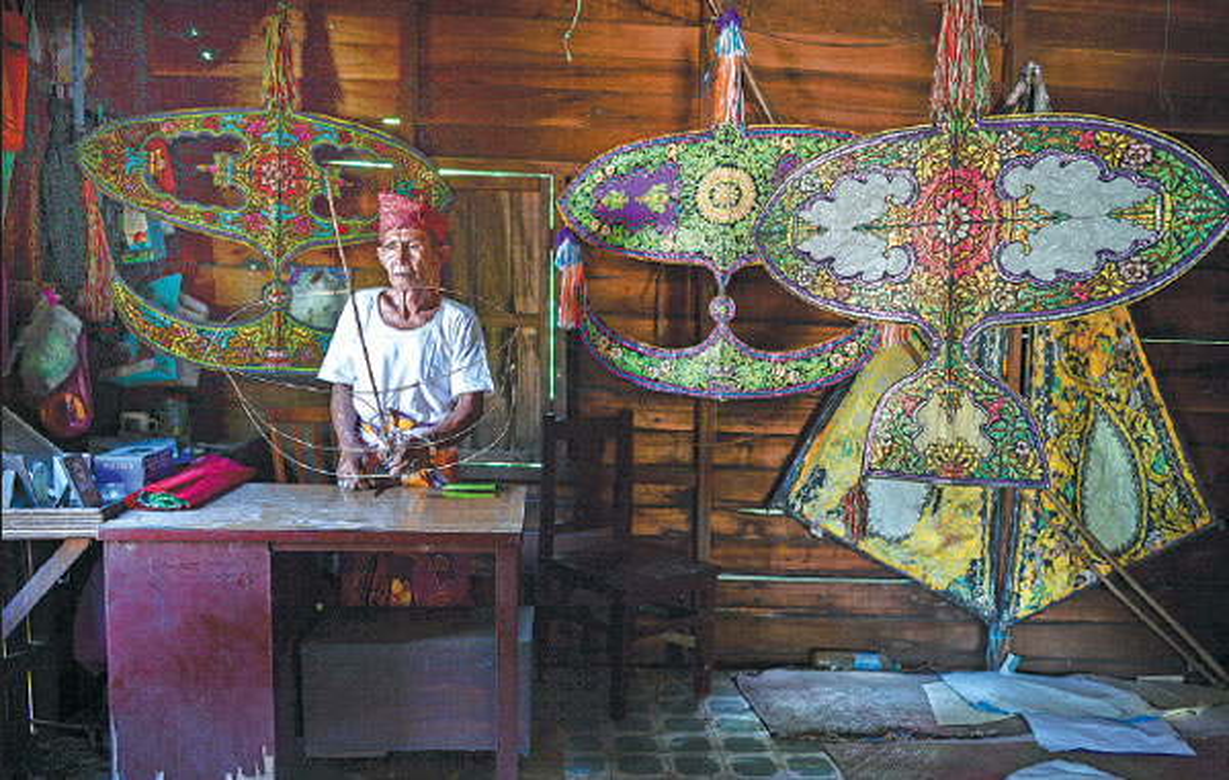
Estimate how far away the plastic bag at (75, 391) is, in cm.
318.2
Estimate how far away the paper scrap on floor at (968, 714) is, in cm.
342.4
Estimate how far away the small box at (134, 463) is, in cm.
280.5
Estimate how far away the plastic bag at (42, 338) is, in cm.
315.2
